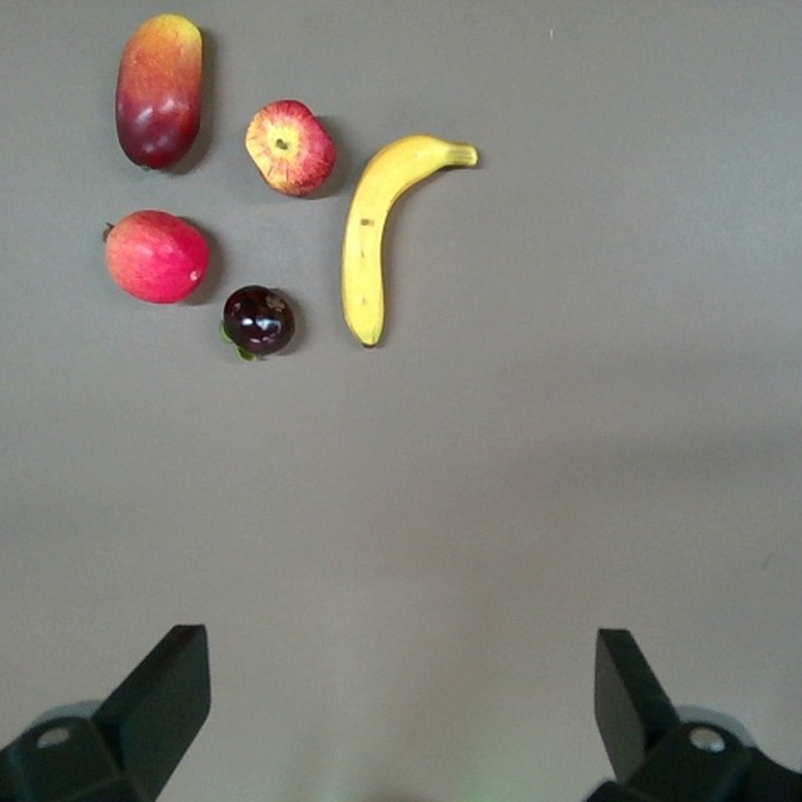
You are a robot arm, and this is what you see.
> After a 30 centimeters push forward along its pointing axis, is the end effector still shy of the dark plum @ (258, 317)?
yes
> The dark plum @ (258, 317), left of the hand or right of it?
left
